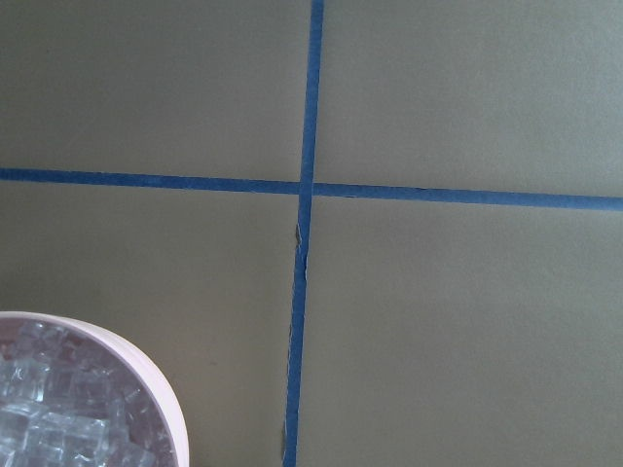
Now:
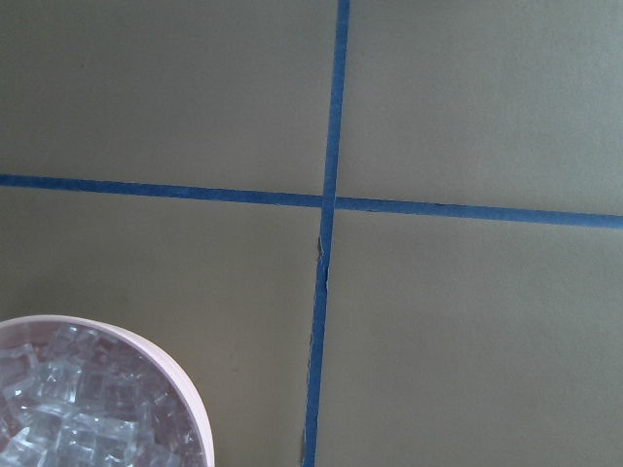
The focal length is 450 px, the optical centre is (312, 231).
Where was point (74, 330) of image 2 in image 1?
[40, 326]
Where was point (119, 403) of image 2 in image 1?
[89, 400]
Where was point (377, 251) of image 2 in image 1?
[357, 238]
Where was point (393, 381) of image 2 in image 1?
[376, 371]
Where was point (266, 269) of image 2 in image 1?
[243, 260]
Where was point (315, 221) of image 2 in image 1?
[293, 208]
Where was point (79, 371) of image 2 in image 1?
[47, 368]
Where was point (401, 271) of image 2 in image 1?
[382, 259]
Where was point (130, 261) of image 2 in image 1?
[102, 253]
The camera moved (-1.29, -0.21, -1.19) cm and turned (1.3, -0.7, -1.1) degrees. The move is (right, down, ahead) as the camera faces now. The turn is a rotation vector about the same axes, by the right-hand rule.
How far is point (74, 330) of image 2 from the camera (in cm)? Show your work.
Match in image 1: (40, 326)
Lens distortion: small
Without the rotation = (40, 326) rotated by (-1.3, 0.7, 1.1) degrees = (44, 331)
Parallax in x = 44 − 74 = -30 px
Pixels from centre = 44 − 312 = -268 px
Depth = (focal length × move right − pixels from centre × move ahead) ÷ parallax = (450 × (-1.29) − (-268) × (-1.19)) ÷ (-30) = (-580.5 − 318.92) ÷ (-30) = -899.42 ÷ (-30) = 30.0 cm
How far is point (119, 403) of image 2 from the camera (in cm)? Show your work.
Match in image 1: (89, 400)
Lens distortion: small
Without the rotation = (89, 400) rotated by (-1.3, 0.7, 1.1) degrees = (91, 406)
Parallax in x = 91 − 119 = -28 px
Pixels from centre = 91 − 312 = -221 px
Depth = (focal length × move right − pixels from centre × move ahead) ÷ parallax = (450 × (-1.29) − (-221) × (-1.19)) ÷ (-28) = (-580.5 − 262.99) ÷ (-28) = -843.49 ÷ (-28) = 30.1 cm
